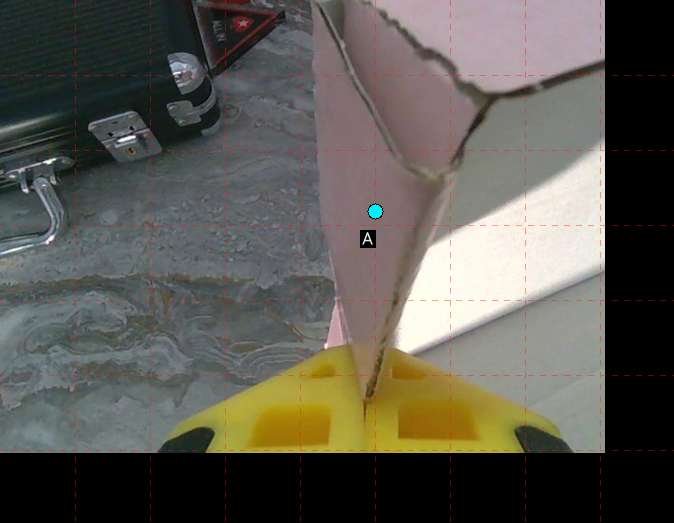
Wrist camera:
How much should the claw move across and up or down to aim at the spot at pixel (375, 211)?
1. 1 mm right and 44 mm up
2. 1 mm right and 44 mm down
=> 1
